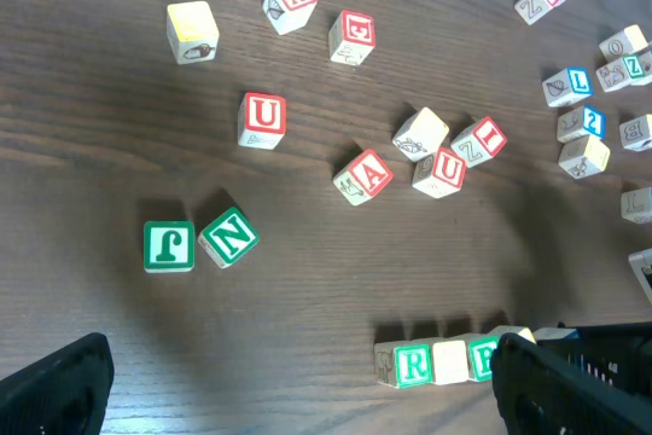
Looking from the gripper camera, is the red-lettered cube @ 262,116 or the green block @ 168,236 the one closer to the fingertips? The green block.
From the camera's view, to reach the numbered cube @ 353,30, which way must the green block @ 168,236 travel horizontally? Right.
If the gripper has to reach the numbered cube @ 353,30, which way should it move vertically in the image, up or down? Up.
